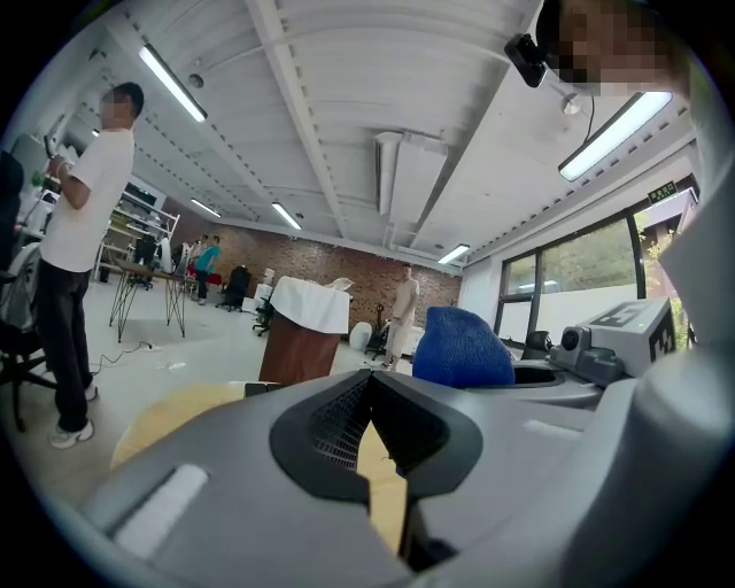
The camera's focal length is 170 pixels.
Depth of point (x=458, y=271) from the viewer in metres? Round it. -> 4.4 metres.
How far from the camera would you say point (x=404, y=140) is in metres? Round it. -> 1.4 metres.
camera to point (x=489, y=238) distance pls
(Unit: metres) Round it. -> 3.1 metres.
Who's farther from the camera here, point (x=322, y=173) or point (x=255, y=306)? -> Point (x=255, y=306).
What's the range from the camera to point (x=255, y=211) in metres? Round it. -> 4.3 metres.
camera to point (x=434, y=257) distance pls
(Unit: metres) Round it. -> 4.4 metres.
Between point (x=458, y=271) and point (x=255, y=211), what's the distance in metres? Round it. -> 6.0 metres.
